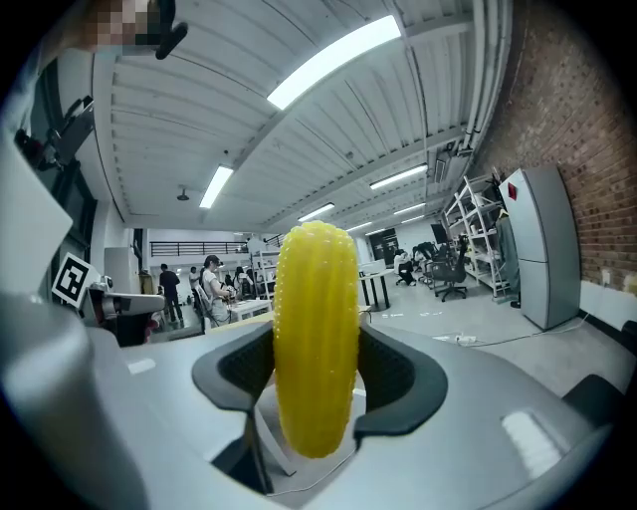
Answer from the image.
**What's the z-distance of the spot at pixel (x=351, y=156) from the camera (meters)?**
2.39 metres

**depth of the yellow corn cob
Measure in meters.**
0.07 metres

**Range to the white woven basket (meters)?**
I can't see the white woven basket here.

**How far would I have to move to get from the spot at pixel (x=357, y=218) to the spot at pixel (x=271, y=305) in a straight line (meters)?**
4.13 metres

